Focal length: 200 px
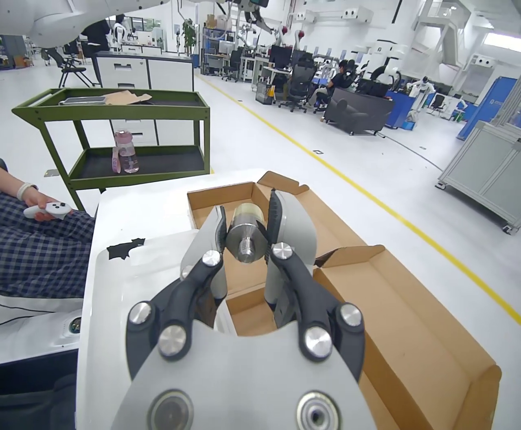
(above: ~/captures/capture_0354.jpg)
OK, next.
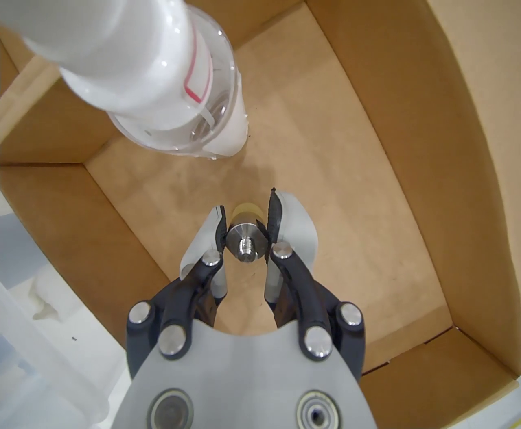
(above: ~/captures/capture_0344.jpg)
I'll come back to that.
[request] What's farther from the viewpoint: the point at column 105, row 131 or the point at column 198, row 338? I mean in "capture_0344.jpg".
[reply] The point at column 105, row 131
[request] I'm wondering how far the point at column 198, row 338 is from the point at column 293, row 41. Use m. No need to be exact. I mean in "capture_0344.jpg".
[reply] 0.2 metres
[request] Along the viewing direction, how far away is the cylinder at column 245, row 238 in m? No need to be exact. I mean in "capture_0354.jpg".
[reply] 0.1 metres
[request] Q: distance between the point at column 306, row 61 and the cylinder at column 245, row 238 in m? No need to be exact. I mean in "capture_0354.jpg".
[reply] 4.8 metres
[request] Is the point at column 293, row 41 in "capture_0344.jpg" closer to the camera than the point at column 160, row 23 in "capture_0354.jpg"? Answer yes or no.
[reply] Yes
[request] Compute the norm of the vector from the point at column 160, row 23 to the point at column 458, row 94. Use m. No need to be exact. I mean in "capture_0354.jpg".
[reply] 8.8 metres
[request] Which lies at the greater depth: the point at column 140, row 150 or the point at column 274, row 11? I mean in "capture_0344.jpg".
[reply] The point at column 140, row 150
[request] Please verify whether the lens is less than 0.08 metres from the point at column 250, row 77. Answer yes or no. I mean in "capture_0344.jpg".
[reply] No
